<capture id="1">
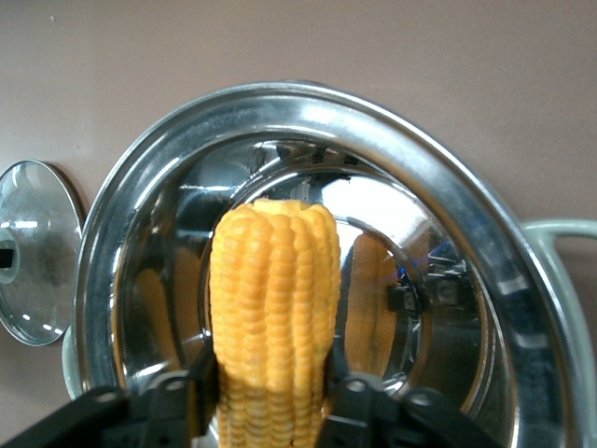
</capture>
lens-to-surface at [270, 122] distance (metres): 0.156
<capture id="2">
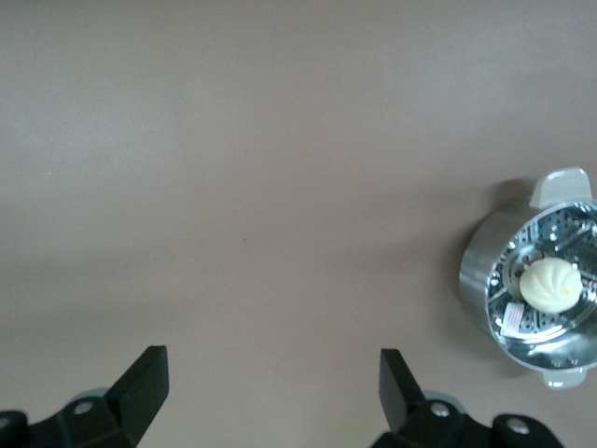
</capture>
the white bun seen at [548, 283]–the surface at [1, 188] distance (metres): 0.765
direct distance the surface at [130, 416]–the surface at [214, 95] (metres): 0.427
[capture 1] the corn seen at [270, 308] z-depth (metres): 0.125
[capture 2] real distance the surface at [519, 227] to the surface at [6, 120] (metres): 0.674
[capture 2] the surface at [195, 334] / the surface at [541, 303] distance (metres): 0.508
